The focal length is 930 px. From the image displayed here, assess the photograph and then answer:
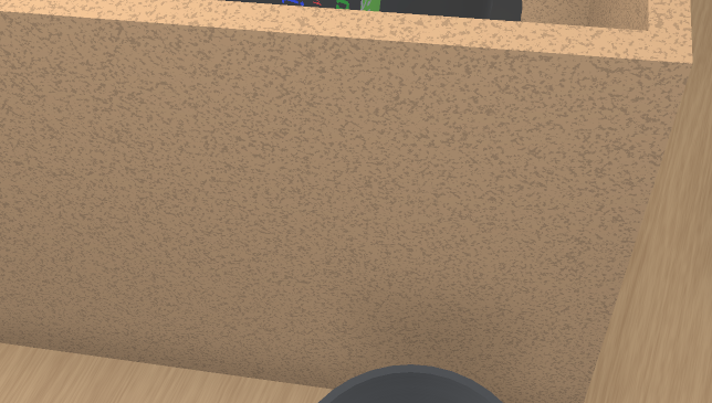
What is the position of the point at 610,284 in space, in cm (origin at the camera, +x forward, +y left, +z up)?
(31.2, -8.6, -2.8)

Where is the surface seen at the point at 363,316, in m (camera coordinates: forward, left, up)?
(0.361, -0.003, -0.045)

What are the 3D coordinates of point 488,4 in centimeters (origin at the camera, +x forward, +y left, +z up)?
(37.6, -5.3, 7.9)

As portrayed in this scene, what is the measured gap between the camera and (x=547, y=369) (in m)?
0.37

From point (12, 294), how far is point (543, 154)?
0.821ft

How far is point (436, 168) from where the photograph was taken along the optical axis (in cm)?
27.9

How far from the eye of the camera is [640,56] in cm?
23.1

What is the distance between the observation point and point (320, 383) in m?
0.42

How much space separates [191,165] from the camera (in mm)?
300

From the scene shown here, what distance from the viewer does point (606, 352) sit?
42.3 centimetres

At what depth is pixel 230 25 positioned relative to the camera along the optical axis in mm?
247

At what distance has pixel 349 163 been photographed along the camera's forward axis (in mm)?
284

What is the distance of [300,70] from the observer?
0.26 metres
